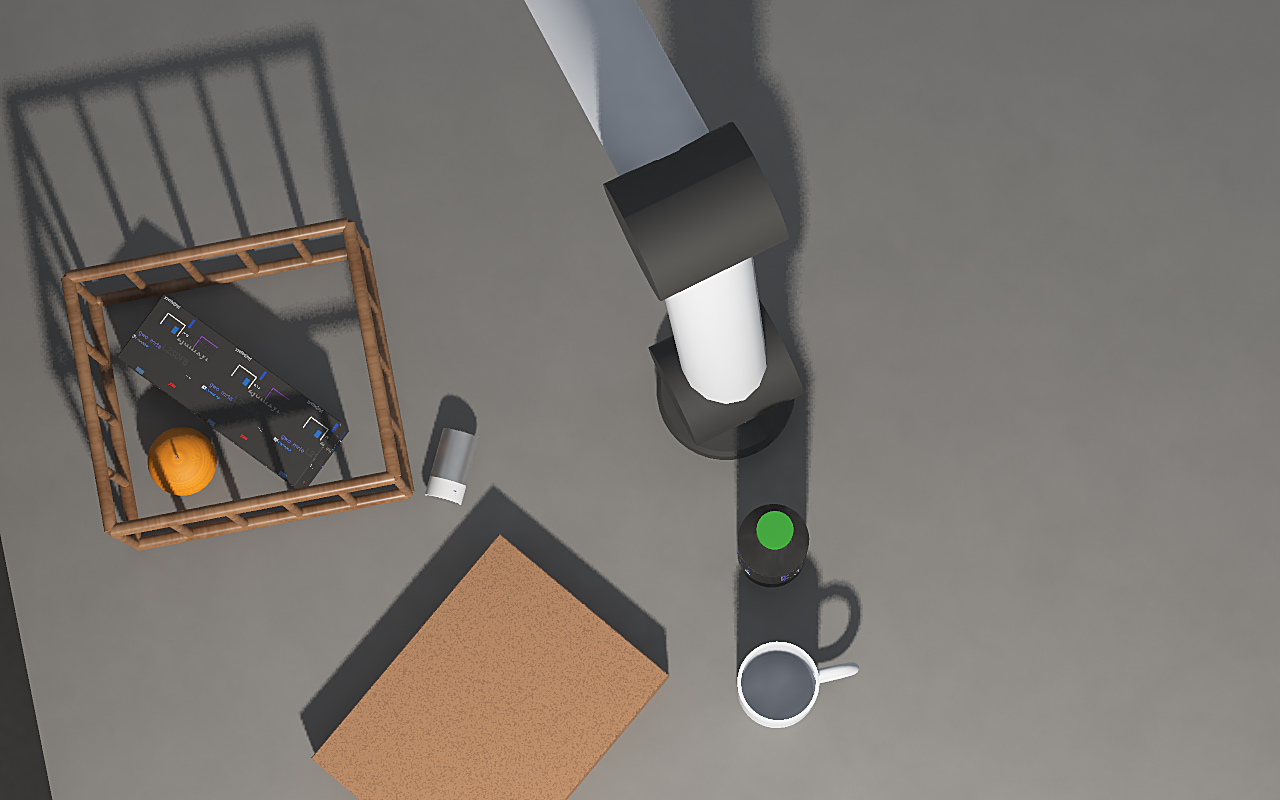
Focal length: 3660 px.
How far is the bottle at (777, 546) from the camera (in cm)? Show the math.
Actual size ≈ 5.9 cm
Endpoints: (737, 546), (808, 546)
Size in pixels = 808 - 737 = 71 px
Distance = focal length · actual size / size in pixels = 3660 · 5.9 / 71 = 304.1 cm
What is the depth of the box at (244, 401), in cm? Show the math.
Actual size ≈ 20.0 cm
Endpoints: (140, 325), (326, 461)
Size in pixels = √((326 - 140)² + (461 - 325)²) = 230 px
Distance = focal length · actual size / size in pixels = 3660 · 20.0 / 230 = 318.3 cm
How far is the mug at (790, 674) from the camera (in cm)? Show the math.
Actual size ≈ 6.6 cm
Endpoints: (764, 644), (813, 702)
Size in pixels = √((813 - 764)² + (702 - 644)²) = 76 px
Distance = focal length · actual size / size in pixels = 3660 · 6.6 / 76 = 317.8 cm
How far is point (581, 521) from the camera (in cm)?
321.6
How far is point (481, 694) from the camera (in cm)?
315.1
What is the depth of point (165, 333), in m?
3.179
